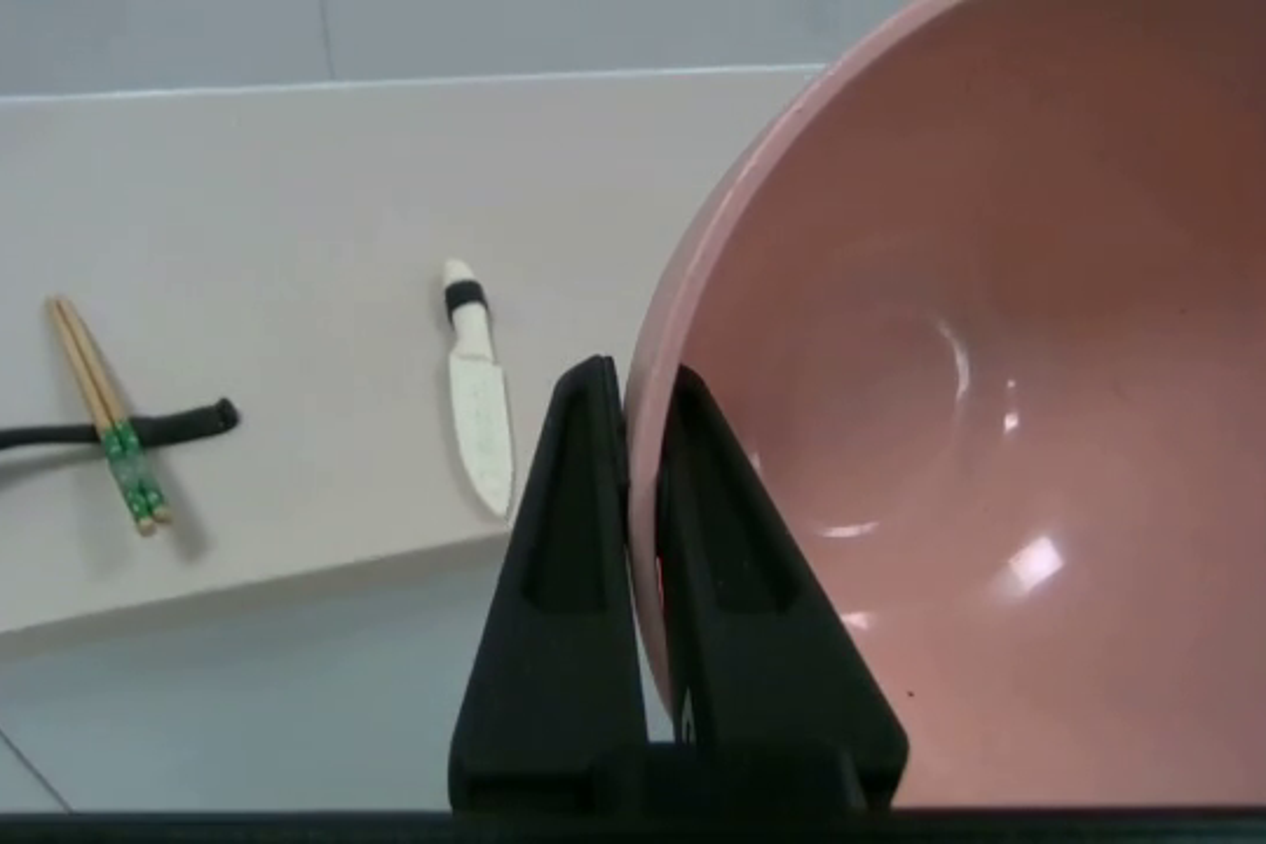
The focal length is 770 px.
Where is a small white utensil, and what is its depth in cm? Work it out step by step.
Pixel: (479, 423)
Edge pixels: (448, 392), (504, 386)
Size in the image = sqrt((504 - 448)^2 + (392 - 386)^2) = 56 px
Physical size: about 3.0 cm
Depth = focal length * physical size / size in the image = 770 * 3.0 / 56 = 41.2 cm
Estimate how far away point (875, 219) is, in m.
0.142
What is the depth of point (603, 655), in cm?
7.5
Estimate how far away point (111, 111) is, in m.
0.672
